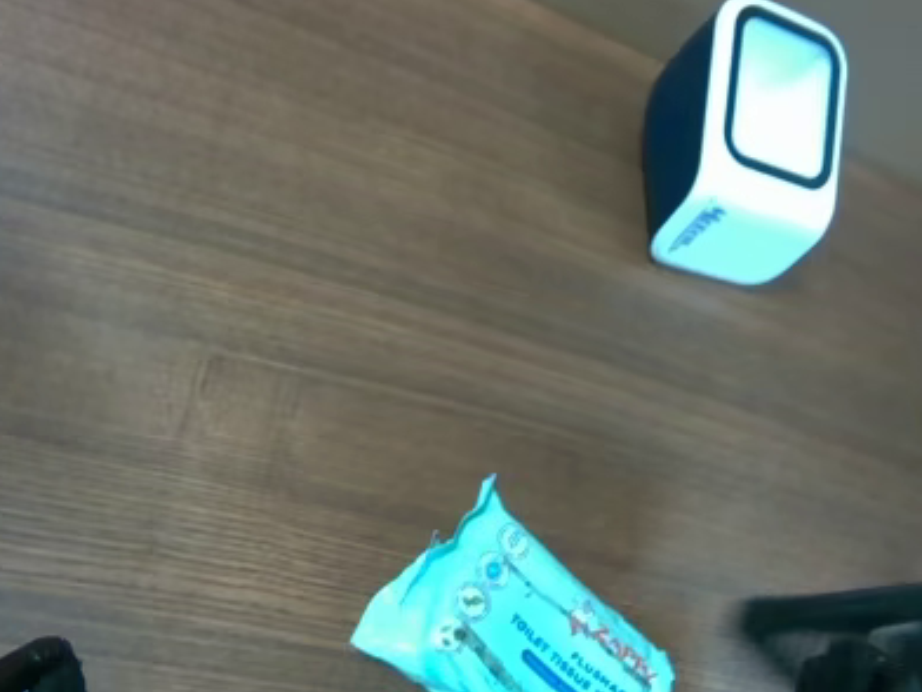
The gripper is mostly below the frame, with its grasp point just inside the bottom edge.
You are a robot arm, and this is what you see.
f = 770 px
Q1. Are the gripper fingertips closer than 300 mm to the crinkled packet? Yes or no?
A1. Yes.

